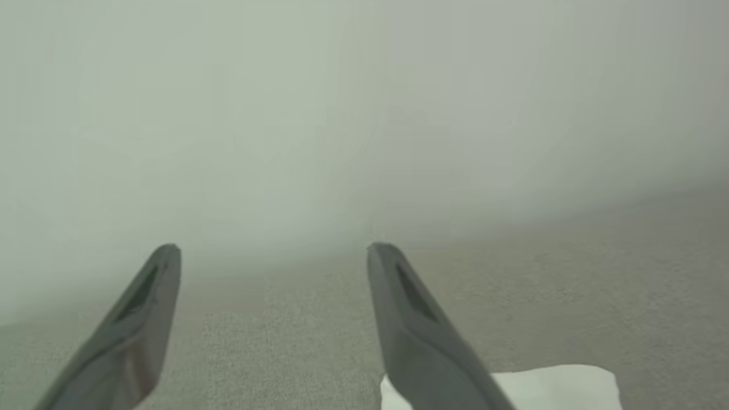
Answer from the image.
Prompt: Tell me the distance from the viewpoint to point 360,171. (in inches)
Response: I'd say 21.0 in.

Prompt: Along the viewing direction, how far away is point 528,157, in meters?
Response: About 0.602 m from the camera.

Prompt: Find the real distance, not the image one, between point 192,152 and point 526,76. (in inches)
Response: About 14.1 in, straight-line.

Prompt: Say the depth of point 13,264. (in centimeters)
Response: I'd estimate 43.5 cm.

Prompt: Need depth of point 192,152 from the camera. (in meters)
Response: 0.456 m from the camera.

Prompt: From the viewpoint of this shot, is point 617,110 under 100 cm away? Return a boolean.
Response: True

